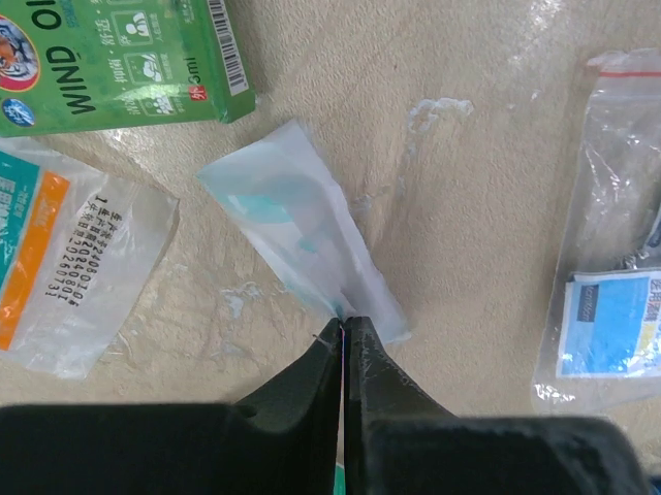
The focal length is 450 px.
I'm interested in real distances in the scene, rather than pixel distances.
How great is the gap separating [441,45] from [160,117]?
0.07 meters

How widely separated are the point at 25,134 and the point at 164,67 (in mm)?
40

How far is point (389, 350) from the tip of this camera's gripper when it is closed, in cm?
2.5

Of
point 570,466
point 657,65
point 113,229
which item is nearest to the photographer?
point 570,466

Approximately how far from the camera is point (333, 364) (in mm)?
102

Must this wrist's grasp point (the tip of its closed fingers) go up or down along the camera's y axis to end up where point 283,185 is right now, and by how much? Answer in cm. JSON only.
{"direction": "up", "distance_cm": 4.4}

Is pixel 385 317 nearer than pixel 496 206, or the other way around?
pixel 496 206

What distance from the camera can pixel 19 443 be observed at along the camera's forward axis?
0.03 m

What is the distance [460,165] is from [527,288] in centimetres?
5.3

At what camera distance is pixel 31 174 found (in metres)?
0.13

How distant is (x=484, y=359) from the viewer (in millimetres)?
166

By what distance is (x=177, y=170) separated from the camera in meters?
0.13

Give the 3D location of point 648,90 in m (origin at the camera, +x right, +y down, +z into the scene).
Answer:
(0.086, -0.043, 0.111)

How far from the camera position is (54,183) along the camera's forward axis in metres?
0.13

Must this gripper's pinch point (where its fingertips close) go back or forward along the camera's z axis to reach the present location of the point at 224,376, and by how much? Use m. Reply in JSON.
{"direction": "forward", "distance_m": 0.027}

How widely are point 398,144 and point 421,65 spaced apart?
2.2 centimetres

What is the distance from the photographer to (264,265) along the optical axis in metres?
0.15

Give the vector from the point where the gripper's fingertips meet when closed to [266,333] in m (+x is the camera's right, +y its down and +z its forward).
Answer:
(-0.030, 0.005, 0.015)

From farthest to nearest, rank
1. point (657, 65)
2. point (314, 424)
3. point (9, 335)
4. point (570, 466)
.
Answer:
point (9, 335) > point (657, 65) > point (314, 424) > point (570, 466)

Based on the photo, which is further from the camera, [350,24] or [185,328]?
[185,328]

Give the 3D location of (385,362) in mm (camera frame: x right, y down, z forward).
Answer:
(13, 27, 103)

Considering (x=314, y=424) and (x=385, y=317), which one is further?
(x=385, y=317)

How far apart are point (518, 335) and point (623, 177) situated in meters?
0.07

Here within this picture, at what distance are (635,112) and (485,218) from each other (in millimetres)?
50

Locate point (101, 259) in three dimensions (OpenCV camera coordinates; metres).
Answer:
(-0.070, 0.004, 0.143)

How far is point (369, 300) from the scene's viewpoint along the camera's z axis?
0.486 feet

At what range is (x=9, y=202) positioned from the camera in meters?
0.13
